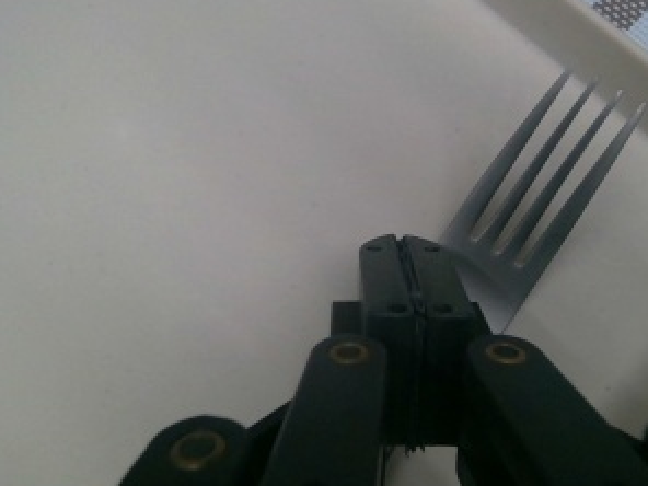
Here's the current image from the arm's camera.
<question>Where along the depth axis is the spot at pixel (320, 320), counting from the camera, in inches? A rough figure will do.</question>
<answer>4</answer>
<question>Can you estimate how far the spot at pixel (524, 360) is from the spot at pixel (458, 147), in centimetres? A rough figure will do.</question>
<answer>7</answer>
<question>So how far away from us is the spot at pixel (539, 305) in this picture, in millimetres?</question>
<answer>109</answer>
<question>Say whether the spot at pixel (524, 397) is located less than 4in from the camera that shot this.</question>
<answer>Yes.</answer>
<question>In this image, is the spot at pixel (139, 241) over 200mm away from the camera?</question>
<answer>No.</answer>
